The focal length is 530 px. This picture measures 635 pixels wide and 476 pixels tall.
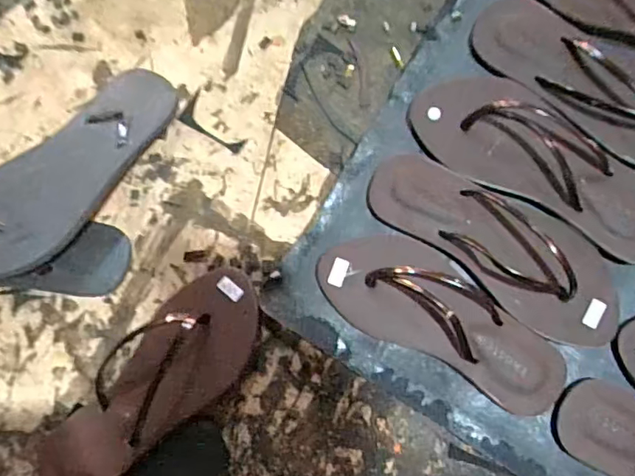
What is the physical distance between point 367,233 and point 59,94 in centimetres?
35.0

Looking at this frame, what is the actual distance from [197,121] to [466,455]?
0.413 m

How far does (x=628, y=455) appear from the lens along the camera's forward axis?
1.445ft

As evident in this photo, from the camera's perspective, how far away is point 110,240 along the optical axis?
20.37 inches

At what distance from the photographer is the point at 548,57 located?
503 millimetres

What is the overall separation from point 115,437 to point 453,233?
1.189 ft

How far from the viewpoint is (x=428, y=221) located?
0.494m

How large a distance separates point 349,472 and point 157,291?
253 millimetres

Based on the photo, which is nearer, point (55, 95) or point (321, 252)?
point (321, 252)

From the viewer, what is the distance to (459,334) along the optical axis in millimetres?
457

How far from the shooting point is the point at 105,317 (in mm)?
528

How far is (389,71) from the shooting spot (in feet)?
1.761

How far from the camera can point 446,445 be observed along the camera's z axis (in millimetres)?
477

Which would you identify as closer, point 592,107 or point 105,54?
point 592,107

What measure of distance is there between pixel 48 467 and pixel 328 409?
27.7 centimetres

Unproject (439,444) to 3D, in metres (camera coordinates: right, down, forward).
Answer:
(0.112, 0.190, 0.477)

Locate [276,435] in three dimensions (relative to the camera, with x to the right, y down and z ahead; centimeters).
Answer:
(-3.9, 18.6, 49.6)

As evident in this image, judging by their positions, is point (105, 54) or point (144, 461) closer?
point (144, 461)

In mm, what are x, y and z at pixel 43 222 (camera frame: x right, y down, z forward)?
(-241, -13, 477)

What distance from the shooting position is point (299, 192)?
1.723ft
